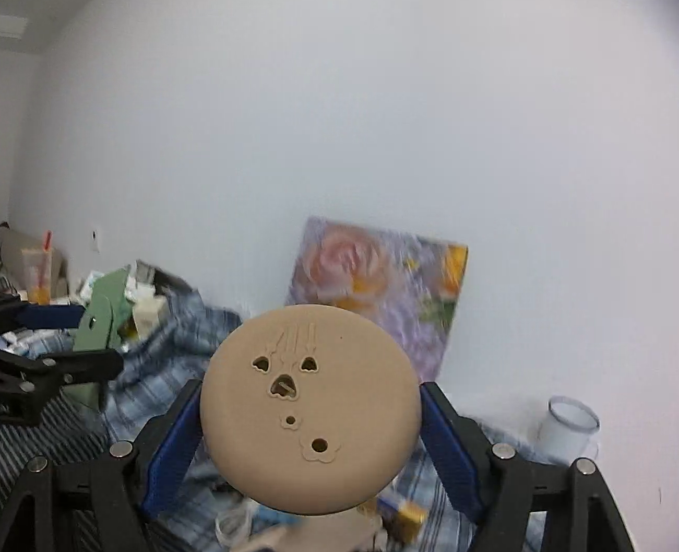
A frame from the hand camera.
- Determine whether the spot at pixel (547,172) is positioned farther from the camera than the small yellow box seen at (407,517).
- Yes
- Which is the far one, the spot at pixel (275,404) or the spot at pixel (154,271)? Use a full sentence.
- Depth comparison of the spot at pixel (275,404) and the spot at pixel (154,271): the farther is the spot at pixel (154,271).
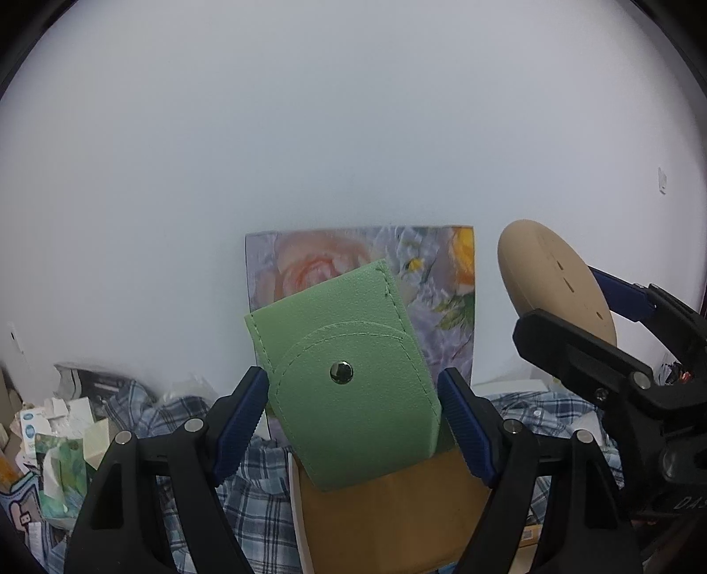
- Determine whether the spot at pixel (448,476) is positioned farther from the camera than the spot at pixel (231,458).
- Yes
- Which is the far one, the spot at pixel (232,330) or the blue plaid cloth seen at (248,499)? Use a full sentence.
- Depth comparison of the spot at pixel (232,330) and the blue plaid cloth seen at (248,499): the farther is the spot at pixel (232,330).
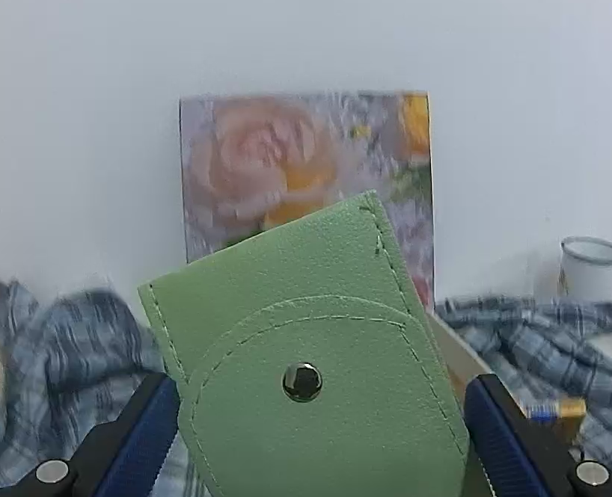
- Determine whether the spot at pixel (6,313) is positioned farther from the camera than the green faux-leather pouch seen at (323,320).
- Yes
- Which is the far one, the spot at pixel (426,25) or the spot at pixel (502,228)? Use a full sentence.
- Depth comparison of the spot at pixel (426,25) and the spot at pixel (502,228): the farther is the spot at pixel (502,228).
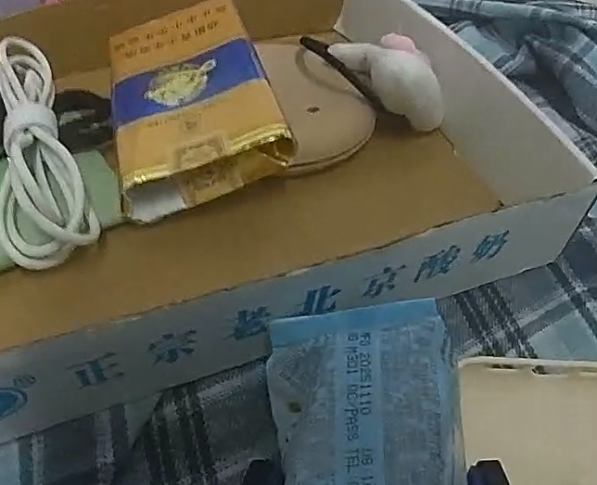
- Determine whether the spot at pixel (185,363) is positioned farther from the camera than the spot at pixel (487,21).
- No
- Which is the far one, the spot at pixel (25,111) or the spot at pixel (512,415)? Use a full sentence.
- Depth comparison of the spot at pixel (25,111) and the spot at pixel (512,415): the farther is the spot at pixel (25,111).
